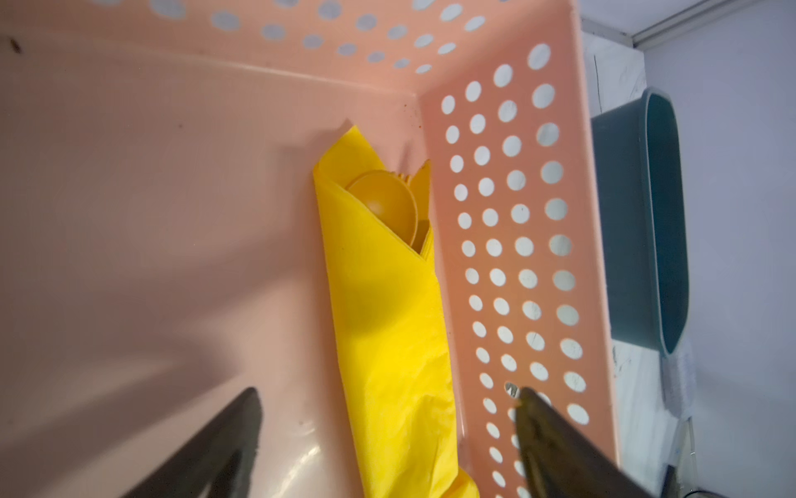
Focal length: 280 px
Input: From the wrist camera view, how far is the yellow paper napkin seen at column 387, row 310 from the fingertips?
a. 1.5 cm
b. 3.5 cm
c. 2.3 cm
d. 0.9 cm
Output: b.
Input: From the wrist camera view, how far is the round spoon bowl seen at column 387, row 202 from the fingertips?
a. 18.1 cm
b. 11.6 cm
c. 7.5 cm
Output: c.
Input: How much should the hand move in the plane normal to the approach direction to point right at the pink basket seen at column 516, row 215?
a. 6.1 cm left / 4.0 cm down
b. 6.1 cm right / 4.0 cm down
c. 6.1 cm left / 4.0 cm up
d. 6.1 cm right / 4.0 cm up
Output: d.
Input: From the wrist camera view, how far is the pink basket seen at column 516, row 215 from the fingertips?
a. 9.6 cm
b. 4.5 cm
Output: a.
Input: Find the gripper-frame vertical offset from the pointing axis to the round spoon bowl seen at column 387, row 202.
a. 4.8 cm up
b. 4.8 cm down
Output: a.
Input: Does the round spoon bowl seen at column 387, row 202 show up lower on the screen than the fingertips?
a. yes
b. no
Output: b.
